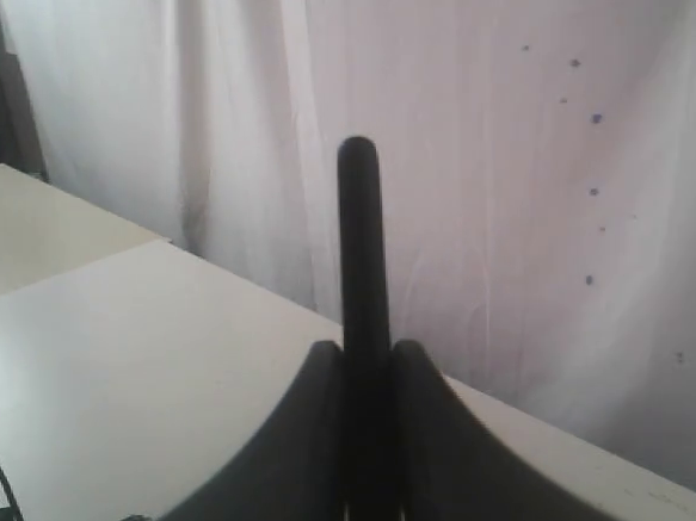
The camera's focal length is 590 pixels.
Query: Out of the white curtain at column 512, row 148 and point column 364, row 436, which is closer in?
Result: Point column 364, row 436
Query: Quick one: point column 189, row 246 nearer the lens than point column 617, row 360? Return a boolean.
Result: False
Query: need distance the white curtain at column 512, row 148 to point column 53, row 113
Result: 67 inches
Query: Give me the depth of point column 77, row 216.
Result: 58 inches
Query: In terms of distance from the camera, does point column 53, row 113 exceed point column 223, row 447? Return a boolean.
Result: True
